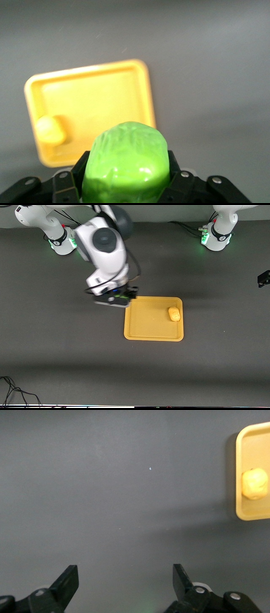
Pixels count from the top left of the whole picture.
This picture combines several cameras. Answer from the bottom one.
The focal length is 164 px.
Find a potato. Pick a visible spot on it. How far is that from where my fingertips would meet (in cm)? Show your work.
Where the fingertips would meet: at (126, 575), depth ≈ 16.4 cm
Potato: at (255, 484), depth ≈ 43.9 cm
Forward = object depth − fingertip depth = 43.9 − 16.4 = 27.5 cm
Right of the fingertips ≈ 33.3 cm
Down from the fingertips ≈ -14.1 cm
Distance = √(forward² + right² + down²) = √(27.5² + 33.3² + (-14.1)²) = 45.4 cm
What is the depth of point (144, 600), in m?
0.626
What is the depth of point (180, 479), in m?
0.503
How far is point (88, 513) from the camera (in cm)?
55.4
